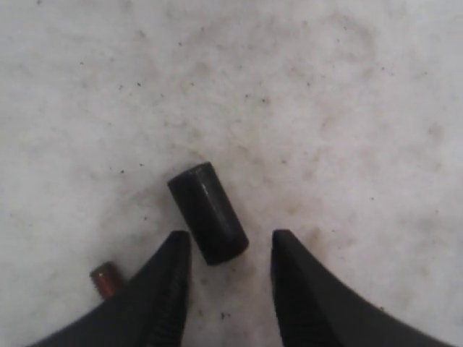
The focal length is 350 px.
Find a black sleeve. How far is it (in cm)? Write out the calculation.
Pixel: (208, 211)
Opposite edges: (187, 170), (230, 259)
Size in the image = √((230 − 187)² + (259 − 170)²) = 99 px
Actual size ≈ 3.5 cm
Distance = focal length × actual size ÷ size in the image = 350 × 3.5 ÷ 99 = 12.4 cm
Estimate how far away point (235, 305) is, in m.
0.141
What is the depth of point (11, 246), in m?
0.131
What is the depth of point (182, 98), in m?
0.136
